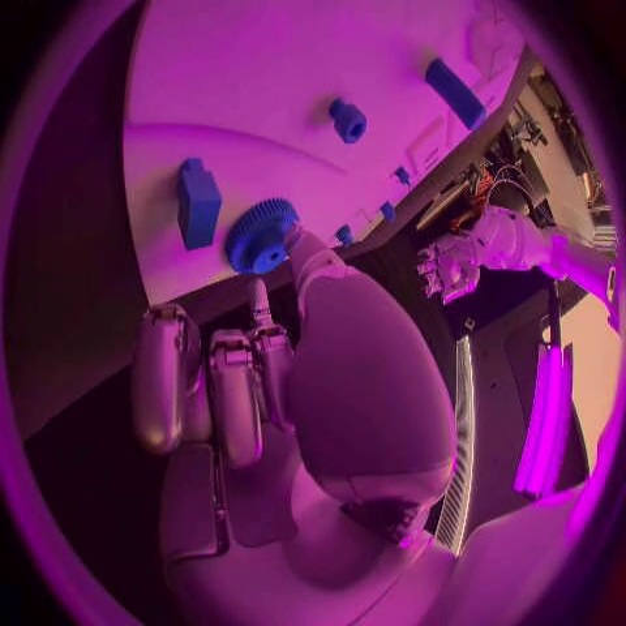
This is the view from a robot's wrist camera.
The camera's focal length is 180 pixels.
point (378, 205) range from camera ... 0.246 m
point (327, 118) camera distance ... 0.062 m
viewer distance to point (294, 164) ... 0.086 m
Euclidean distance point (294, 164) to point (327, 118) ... 0.030 m
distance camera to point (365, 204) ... 0.212 m
